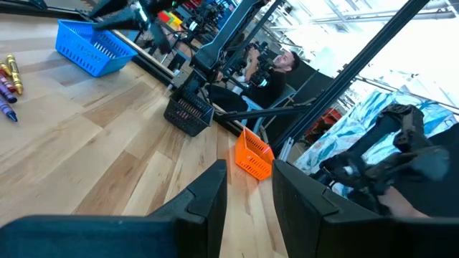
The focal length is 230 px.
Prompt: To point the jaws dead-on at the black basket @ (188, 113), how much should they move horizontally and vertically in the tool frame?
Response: It's 10.7 cm left and 8.8 cm down in the gripper's frame.

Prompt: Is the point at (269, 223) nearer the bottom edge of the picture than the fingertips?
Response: Yes.

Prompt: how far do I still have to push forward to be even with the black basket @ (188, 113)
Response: Approximately 41.2 cm.

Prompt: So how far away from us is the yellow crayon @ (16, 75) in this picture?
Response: It's roughly 32.5 cm from the lens.

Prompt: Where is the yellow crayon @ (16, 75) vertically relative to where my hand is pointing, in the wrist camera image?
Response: Approximately 1.8 cm up.

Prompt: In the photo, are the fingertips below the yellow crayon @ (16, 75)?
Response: Yes.

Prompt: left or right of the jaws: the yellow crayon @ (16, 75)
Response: The yellow crayon @ (16, 75)? left.

